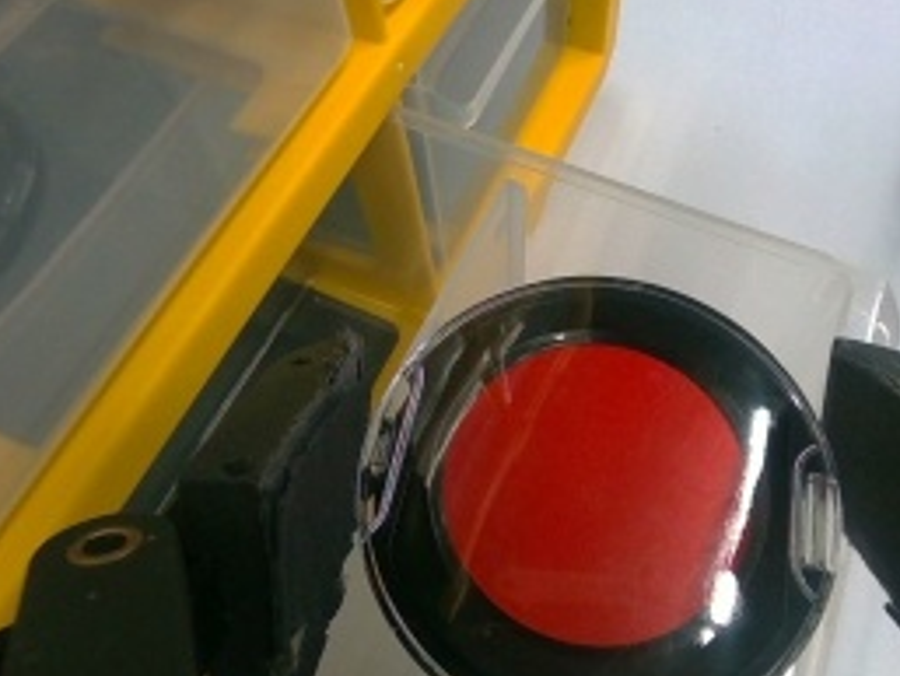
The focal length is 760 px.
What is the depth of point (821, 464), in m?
0.09
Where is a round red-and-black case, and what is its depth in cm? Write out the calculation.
Pixel: (593, 509)
Endpoints: (362, 513), (807, 513)
Size in pixels = 807 - 362 = 445 px
Physical size ≈ 4.9 cm
Depth = focal length * physical size / size in pixels = 760 * 4.9 / 445 = 8.4 cm
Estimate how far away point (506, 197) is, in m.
0.15
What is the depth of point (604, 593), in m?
0.08
